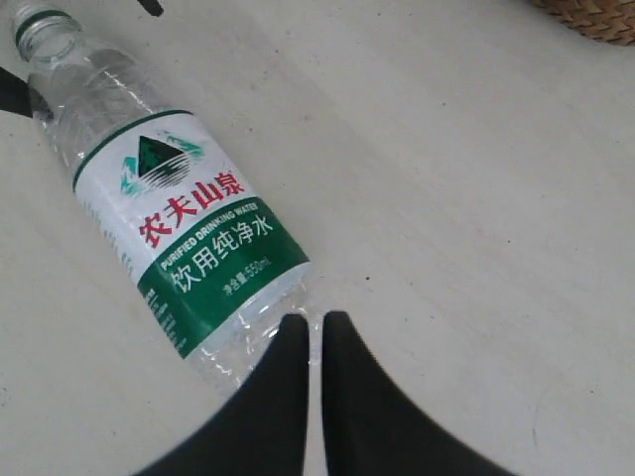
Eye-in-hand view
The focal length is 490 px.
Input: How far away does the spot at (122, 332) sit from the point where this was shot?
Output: 25.9 cm
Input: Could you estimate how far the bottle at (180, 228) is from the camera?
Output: 18.9 cm
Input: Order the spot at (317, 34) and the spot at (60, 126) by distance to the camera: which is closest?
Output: the spot at (60, 126)
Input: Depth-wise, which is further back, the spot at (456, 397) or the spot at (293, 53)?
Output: the spot at (293, 53)
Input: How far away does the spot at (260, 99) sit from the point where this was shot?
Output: 26.5 cm
